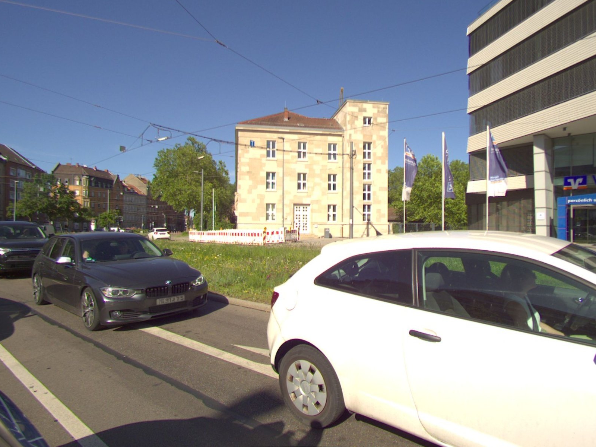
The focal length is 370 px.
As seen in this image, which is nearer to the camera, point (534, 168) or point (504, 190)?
point (504, 190)

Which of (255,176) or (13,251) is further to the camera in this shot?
(255,176)

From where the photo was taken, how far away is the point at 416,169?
24242mm

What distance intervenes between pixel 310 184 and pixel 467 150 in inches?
660

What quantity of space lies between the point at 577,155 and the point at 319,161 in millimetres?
24155

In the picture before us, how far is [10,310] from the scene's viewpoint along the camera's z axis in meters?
6.90

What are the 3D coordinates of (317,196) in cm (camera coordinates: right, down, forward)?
(224, -309, 4302)

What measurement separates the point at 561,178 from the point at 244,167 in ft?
97.4

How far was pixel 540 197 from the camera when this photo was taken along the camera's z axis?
2829 centimetres

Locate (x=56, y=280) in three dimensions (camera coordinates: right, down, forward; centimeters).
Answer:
(-400, 91, 615)

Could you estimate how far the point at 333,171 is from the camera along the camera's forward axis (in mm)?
43405

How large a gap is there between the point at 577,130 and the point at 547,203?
5.45 metres

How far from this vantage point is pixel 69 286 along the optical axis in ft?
19.5

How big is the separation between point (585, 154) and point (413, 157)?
14832mm

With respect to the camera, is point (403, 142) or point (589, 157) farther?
point (589, 157)

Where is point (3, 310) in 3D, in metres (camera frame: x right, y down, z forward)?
(-5.40, 1.55, 6.84)

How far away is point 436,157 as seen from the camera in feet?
225

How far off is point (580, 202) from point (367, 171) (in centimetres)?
2096

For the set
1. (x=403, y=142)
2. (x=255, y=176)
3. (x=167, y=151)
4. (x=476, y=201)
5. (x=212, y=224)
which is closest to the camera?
(x=403, y=142)

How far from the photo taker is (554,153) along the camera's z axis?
29.4 m

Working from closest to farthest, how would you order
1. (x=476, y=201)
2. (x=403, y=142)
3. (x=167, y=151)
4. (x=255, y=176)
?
(x=403, y=142)
(x=476, y=201)
(x=255, y=176)
(x=167, y=151)

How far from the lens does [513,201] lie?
33070 mm

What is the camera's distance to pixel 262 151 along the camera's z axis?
1655 inches
